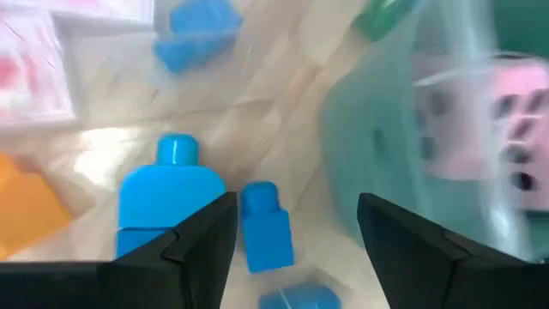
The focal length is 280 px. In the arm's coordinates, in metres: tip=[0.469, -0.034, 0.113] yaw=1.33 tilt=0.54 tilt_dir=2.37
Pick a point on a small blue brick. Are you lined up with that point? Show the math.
Small blue brick: pixel (266, 228)
Going straight down, the gripper lands at: (258, 198)
Error right in the image ≈ 0.006 m
Error up in the image ≈ -0.019 m
Image right, in the arm's axes = (cos(yaw), sin(yaw)) = (cos(1.33), sin(1.33)) = (0.238, 0.971)
Image up, in the arm's axes = (-sin(yaw), cos(yaw)) = (-0.971, 0.238)
Move = error right × image right + error up × image up = 0.006 × (0.238, 0.971) + (-0.019) × (-0.971, 0.238) = (0.020, 0.001) m
Target = tip + move = (0.469, -0.034) + (0.020, 0.001) = (0.489, -0.033) m
Distance to move = √(0.020² + 0.001²) = 0.02002 m
Lined up (within 0.02 m)? 0.02002 ≥ 0.02, so no
